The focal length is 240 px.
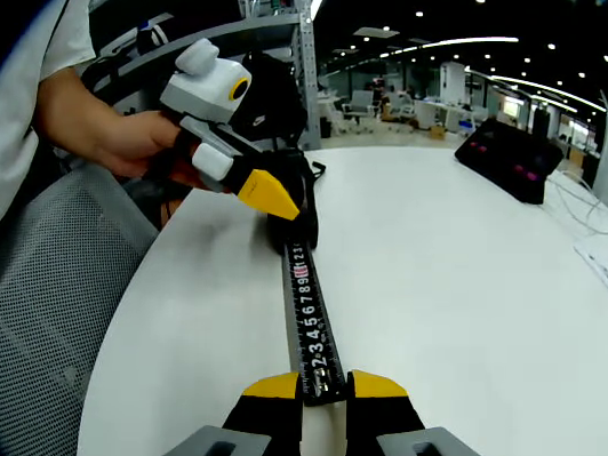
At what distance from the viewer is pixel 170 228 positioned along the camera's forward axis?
0.329 m

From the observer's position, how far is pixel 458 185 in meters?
0.346

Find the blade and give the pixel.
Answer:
(303,303)

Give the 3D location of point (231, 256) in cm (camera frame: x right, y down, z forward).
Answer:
(-7.8, 2.9, 25.0)

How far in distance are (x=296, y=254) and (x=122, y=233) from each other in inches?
9.99

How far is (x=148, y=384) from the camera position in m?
0.125

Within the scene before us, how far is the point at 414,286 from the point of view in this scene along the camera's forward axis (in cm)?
18.3

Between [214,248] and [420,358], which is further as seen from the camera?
[214,248]

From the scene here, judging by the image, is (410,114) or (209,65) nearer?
(209,65)

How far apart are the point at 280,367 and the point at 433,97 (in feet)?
19.277

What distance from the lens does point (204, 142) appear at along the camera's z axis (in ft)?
0.612

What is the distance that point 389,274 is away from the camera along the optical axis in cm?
20.0

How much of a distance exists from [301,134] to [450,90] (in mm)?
5107

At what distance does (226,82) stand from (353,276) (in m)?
0.208

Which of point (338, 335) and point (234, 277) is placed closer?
point (338, 335)

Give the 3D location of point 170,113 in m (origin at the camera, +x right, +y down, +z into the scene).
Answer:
(-0.130, -0.113, 0.191)

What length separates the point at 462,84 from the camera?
3.814m

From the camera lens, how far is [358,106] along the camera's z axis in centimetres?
448.3
